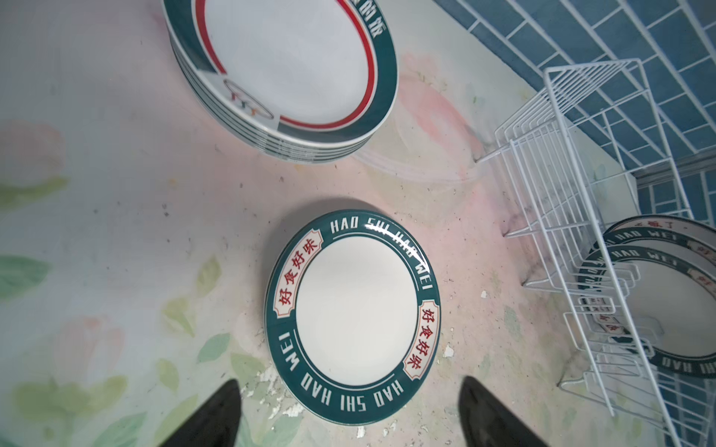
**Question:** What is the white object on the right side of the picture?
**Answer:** It is a white wire dish rack.

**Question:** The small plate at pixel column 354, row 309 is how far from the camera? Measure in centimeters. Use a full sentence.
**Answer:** From the lens, the small plate at pixel column 354, row 309 is about 25.5 centimeters away.

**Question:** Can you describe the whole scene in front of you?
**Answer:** I'm looking down at a table or counter surface with a faded floral pattern, where a plate with a dark green rim and Chinese lettering lies by itself. A stack of similar dishes sits at the top, and a white wire rack holding more plates stands on the right. There is blue tiling with pale grout lines in the upper right corner, and the dark tips of my gripper show at the bottom.

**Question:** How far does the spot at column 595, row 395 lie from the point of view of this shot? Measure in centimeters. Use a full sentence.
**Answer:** The distance from the camera to the spot at column 595, row 395 is 41.6 centimeters.

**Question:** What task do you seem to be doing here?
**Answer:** Probably putting plates into a rack

